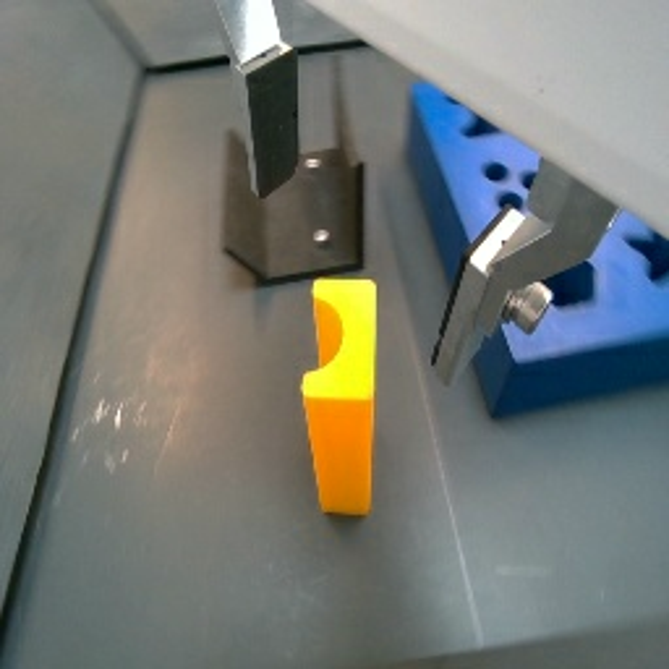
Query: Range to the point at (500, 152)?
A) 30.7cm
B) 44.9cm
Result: A) 30.7cm
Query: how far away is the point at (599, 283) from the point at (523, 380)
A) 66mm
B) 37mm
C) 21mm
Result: A) 66mm
